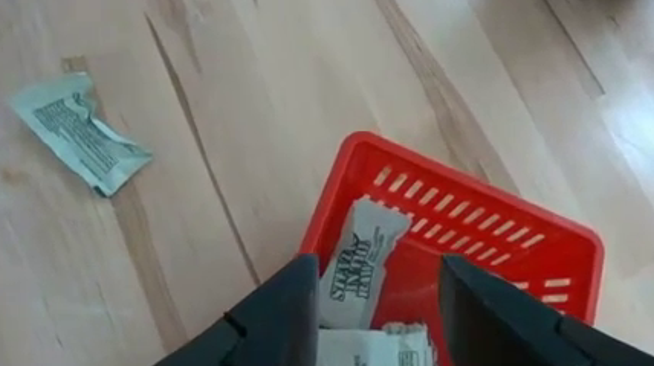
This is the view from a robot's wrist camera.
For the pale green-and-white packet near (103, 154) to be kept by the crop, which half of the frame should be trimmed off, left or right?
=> Right
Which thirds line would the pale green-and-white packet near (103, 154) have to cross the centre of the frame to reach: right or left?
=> Right
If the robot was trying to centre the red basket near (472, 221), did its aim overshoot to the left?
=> Yes
